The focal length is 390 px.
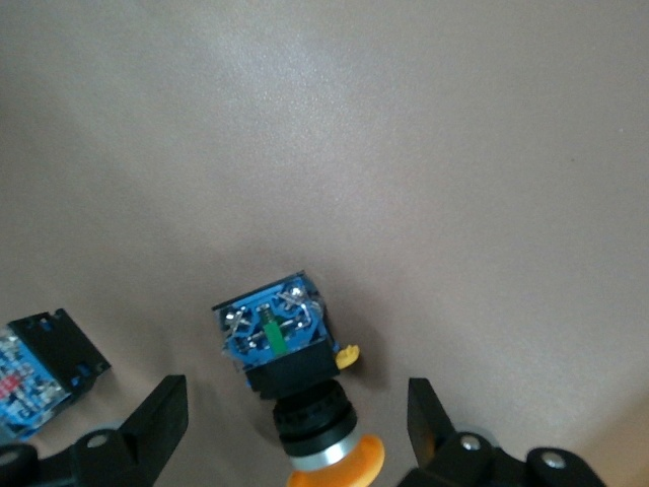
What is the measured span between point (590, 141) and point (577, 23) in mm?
49

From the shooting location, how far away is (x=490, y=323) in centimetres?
16.5

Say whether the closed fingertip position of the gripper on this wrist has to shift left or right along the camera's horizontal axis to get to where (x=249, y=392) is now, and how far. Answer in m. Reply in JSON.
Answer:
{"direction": "left", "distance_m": 0.022}

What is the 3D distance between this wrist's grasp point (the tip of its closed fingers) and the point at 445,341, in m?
0.06

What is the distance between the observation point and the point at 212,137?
161mm

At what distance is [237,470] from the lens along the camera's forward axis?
16.6cm

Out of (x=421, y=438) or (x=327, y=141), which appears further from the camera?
(x=327, y=141)

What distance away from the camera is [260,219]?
0.16 m

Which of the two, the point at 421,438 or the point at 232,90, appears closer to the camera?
the point at 421,438

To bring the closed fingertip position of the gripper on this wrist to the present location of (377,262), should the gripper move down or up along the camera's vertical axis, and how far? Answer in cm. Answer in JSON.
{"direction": "up", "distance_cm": 5.3}

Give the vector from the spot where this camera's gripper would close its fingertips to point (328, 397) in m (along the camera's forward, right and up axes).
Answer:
(-0.026, 0.011, 0.006)

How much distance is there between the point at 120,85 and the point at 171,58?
0.95 inches

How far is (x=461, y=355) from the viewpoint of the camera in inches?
6.50

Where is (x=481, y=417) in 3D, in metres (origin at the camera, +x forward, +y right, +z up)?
(0.166, 0.066, -0.073)

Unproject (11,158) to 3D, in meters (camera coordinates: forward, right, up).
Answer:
(0.160, -0.130, 0.035)

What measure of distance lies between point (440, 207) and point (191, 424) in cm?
13.9

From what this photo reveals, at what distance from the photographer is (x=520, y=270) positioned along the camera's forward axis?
0.16 m

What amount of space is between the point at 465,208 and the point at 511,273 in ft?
0.11

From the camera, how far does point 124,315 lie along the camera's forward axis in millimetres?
163

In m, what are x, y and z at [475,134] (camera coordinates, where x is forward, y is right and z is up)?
(0.162, 0.061, 0.046)

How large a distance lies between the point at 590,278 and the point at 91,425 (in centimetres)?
22.0

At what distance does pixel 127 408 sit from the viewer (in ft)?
0.54

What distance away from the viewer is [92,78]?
0.522ft

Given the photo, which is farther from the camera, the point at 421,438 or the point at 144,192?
the point at 144,192
